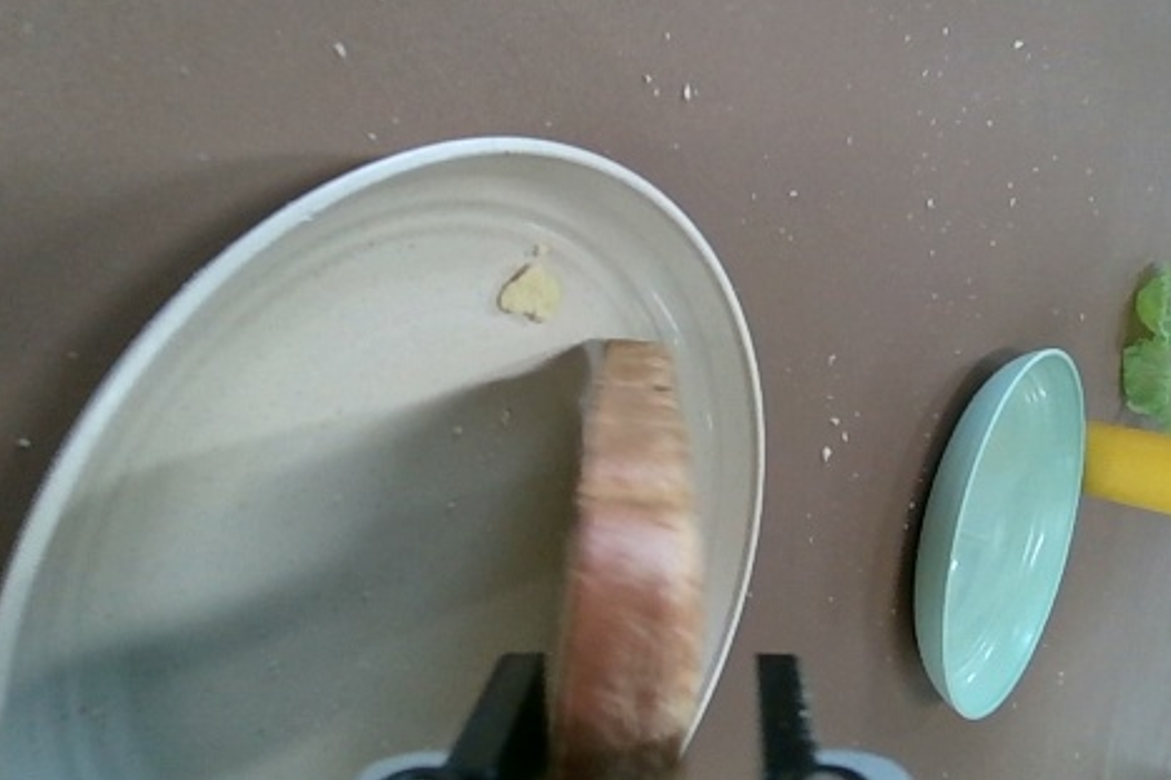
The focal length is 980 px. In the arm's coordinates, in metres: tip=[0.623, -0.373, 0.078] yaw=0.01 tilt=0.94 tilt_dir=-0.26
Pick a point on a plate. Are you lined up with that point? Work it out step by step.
Plate: pixel (297, 525)
Where the gripper would land if lowered straight down: (373, 569)
Gap right in the image ≈ -0.016 m
Gap up in the image ≈ 0.018 m
Image right, in the arm's axes = (cos(yaw), sin(yaw)) = (cos(0.01), sin(0.01)) = (1.000, 0.010)
Image up, in the arm's axes = (-sin(yaw), cos(yaw)) = (-0.010, 1.000)
Move = gap right × image right + gap up × image up = -0.016 × (1.000, 0.010) + 0.018 × (-0.010, 1.000) = (-0.016, 0.018) m
Target = tip + move = (0.623, -0.373) + (-0.016, 0.018) = (0.607, -0.355) m
Length of the move = √((-0.016)² + 0.018²) = 0.024 m
Lined up (within 0.02 m)? 0.024 ≥ 0.02, so no
